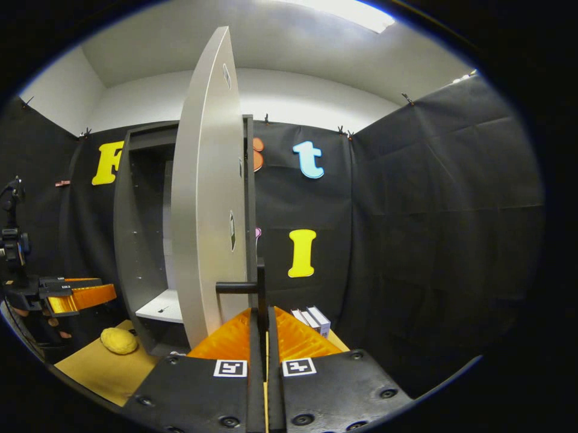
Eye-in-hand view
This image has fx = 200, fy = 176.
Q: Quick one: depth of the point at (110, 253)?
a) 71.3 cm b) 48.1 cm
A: a
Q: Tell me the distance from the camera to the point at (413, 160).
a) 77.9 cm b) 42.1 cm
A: a
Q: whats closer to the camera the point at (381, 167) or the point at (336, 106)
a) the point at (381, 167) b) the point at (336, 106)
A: a
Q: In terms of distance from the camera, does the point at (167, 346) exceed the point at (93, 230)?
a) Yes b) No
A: b
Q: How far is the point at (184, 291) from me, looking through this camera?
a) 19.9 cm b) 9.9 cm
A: b
